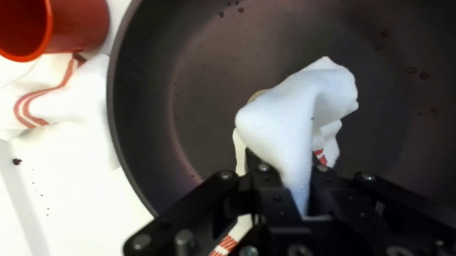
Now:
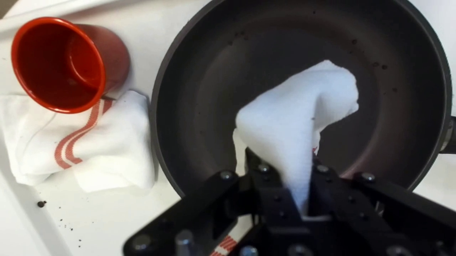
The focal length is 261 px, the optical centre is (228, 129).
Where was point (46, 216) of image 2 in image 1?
[19, 176]
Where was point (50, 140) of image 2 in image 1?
[14, 93]
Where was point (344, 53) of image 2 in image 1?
[367, 47]
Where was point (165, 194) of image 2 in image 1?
hidden
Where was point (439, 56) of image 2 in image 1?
out of view
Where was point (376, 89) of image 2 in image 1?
[406, 104]
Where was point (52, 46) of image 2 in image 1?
out of view
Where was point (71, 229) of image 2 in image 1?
[41, 194]
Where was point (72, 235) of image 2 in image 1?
[42, 201]
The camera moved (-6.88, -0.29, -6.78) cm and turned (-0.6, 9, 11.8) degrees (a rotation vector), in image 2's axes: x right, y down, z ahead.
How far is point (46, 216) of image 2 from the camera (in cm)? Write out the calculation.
Match in image 1: (19, 176)
Lens distortion: small
Corrected for the turn = (19, 176) rotated by (0.6, -9, -11.8) degrees = (-41, 233)
Disparity in x = -41 - 46 = -87 px
Pixels from centre = -41 - 228 = -269 px
Depth = (focal length · move right - pixels from centre · move ahead) / disparity = (261 · (-6.88) - (-269) · (-6.78)) / (-87) = (-1795.68 - 1823.82) / (-87) = -3619.5 / (-87) = 41.6 cm
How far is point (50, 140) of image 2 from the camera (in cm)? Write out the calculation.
Match in image 1: (14, 93)
Lens distortion: small
Corrected for the turn = (14, 93) rotated by (0.6, -9, -11.8) degrees = (-69, 141)
Disparity in x = -69 - 50 = -119 px
Pixels from centre = -69 - 228 = -297 px
Depth = (focal length · move right - pixels from centre · move ahead) / disparity = (261 · (-6.88) - (-297) · (-6.78)) / (-119) = (-1795.68 - 2013.66) / (-119) = -3809.34 / (-119) = 32.0 cm
